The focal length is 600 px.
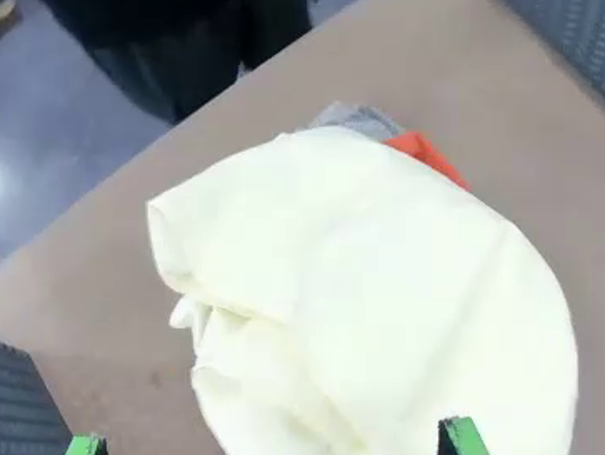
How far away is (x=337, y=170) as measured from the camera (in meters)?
0.326

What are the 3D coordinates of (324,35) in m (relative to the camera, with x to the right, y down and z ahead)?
(0.021, -0.177, 0.537)

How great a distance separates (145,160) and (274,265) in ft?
0.987

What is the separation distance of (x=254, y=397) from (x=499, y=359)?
125 mm

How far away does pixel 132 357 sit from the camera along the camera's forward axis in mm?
479

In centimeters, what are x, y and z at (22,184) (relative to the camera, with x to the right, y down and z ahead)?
(-81.8, -13.2, 163.3)

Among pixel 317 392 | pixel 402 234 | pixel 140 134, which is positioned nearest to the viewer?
pixel 317 392

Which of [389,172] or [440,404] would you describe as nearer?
[440,404]

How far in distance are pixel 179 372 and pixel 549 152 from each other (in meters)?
0.349

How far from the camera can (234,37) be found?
2.513 ft

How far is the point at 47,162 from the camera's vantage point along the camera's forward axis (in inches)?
64.43

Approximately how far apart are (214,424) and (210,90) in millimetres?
616

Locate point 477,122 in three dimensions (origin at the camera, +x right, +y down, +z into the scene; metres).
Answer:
(0.146, -0.087, 0.482)

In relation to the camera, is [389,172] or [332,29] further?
[332,29]

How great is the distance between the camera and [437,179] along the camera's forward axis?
334 mm

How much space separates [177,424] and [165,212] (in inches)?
9.70

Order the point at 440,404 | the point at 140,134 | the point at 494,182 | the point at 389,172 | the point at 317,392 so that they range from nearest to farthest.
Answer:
the point at 317,392, the point at 440,404, the point at 389,172, the point at 494,182, the point at 140,134

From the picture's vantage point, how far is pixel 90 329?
1.622 feet

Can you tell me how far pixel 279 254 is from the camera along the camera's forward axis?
28.0cm

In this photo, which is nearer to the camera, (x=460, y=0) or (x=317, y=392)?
(x=317, y=392)

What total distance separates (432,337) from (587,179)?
255 mm

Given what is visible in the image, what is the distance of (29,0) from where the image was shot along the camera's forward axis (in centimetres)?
188.8

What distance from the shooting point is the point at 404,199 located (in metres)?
0.317
